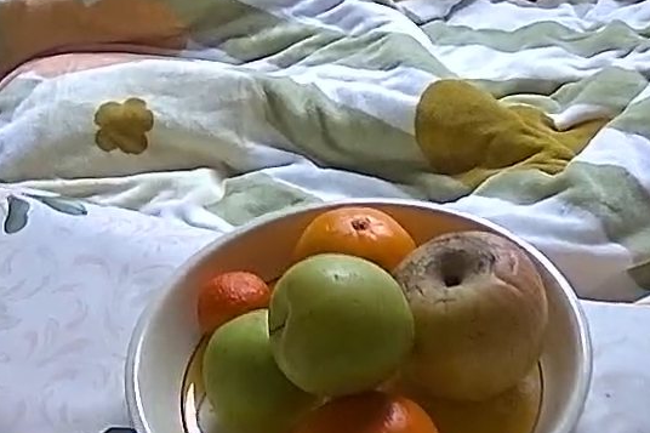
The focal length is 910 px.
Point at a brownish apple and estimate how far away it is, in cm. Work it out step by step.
Location: (477, 312)
Edge pixels: (466, 231), (482, 401)
Size in pixels = √((482 − 466)² + (401 − 231)²) = 171 px
Physical size ≈ 7.2 cm
Distance from the camera = focal length × physical size ÷ size in pixels = 910 × 7.2 ÷ 171 = 38.3 cm
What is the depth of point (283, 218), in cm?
44.7
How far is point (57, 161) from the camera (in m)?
0.852
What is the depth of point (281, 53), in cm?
99.7
